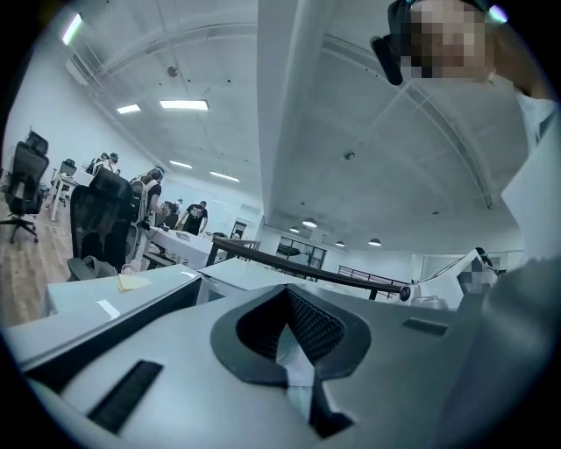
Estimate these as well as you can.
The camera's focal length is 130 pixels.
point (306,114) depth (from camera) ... 197 centimeters
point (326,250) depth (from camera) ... 567 centimeters
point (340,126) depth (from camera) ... 198 centimeters
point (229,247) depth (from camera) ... 95 centimeters
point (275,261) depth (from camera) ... 96 centimeters
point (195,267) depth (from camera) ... 130 centimeters
